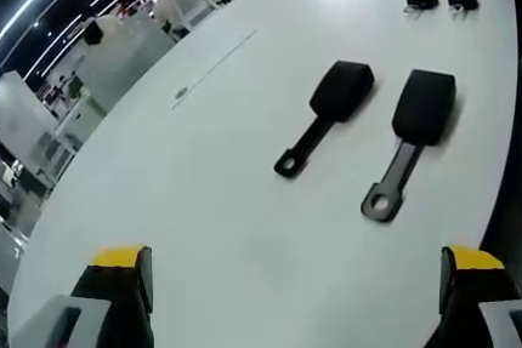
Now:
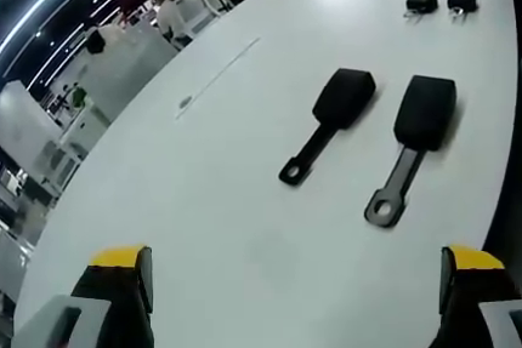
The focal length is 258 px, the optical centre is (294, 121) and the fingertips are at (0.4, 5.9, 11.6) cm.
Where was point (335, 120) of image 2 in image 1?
[332, 113]
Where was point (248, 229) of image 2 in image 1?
[242, 223]
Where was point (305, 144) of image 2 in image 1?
[301, 136]
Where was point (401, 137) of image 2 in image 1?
[399, 131]
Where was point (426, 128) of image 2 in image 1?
[425, 123]
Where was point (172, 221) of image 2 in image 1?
[168, 213]
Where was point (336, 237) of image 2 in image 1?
[332, 232]
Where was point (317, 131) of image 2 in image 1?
[314, 123]
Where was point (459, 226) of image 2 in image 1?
[456, 222]
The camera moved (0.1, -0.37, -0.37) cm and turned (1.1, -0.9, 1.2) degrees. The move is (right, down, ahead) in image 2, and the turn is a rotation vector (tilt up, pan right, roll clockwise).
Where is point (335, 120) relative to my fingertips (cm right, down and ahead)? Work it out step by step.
Same point in image 1: (332, 113)
Lens distortion: small
Corrected for the turn = (332, 113) rotated by (-1.1, 0.9, -1.2) degrees = (336, 117)
Shift in y = 117 − 120 = -3 px, too small to triangulate
Estimated depth ≈ 27.6 cm
Right of the camera = (x − centre x) × depth ÷ focal length = (335 − 294) × 27.6 ÷ 258 = 4.4 cm
Down from the camera = (y − centre y) × depth ÷ focal length = (120 − 121) × 27.6 ÷ 258 = -0.1 cm
Offset = (right, down, depth) − fingertips = (4.4, -0.1, 27.6) − (0.4, 5.9, 11.6) = (4.0, -6.0, 16.0) cm
Is that point where the fingertips would close? no
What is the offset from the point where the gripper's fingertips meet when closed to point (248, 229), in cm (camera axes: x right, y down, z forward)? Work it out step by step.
Same point in image 1: (242, 223)
Lens distortion: small
Corrected for the turn = (242, 223) rotated by (-1.1, 0.9, -1.2) degrees = (248, 229)
Shift in x = 248 − 248 = 0 px, too small to triangulate
Estimated depth ≈ 24.8 cm
Right of the camera ≈ -4.8 cm
Down from the camera ≈ 11.2 cm
Offset = (right, down, depth) − fingertips = (-4.8, 11.2, 24.8) − (0.4, 5.9, 11.6) = (-5.2, 5.3, 13.2) cm
Is that point where the fingertips would close? no
